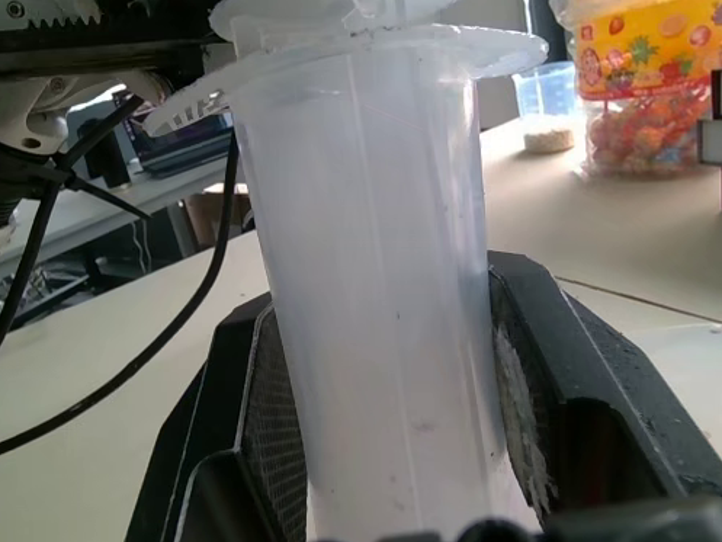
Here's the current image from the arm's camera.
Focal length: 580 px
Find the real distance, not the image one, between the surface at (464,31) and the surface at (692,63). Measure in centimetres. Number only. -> 44.7
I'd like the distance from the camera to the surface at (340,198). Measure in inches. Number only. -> 2.9
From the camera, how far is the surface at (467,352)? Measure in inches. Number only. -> 3.2
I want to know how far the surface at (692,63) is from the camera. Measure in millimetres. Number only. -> 432
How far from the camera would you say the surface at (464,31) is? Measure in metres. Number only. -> 0.072
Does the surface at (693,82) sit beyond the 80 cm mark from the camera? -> no
